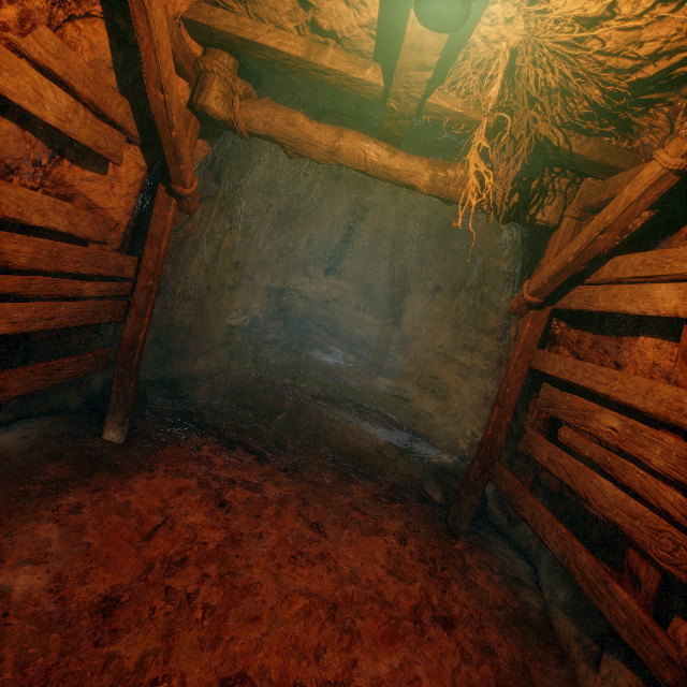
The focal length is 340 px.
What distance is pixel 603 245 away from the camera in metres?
2.95

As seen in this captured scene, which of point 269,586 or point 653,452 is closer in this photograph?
point 653,452

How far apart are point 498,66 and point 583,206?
1.61 meters

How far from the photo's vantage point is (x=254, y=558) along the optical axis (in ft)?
9.27

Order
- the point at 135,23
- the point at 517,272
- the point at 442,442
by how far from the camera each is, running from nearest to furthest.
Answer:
the point at 135,23 → the point at 517,272 → the point at 442,442

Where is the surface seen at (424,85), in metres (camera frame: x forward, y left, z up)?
(2.66, -0.63, 2.00)

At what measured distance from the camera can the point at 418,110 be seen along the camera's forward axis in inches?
126

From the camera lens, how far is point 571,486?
9.25ft

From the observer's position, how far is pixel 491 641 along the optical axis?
2.79m

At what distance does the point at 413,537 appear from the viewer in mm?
3578

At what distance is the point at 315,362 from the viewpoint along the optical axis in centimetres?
1087

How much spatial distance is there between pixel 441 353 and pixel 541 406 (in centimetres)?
398

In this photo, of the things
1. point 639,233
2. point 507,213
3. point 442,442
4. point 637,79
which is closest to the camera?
point 637,79

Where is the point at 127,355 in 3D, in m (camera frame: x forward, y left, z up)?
(3.77, 2.37, -0.14)

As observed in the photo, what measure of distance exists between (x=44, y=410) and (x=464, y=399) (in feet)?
20.2

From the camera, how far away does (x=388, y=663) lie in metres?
2.38

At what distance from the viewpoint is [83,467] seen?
11.0 ft

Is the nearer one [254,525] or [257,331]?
[254,525]

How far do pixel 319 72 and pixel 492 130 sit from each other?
5.47 ft

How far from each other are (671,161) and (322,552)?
4097mm

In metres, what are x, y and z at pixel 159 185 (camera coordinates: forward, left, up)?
(3.56, 1.91, 1.64)

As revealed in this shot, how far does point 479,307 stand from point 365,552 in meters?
4.74

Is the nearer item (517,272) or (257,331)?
(517,272)
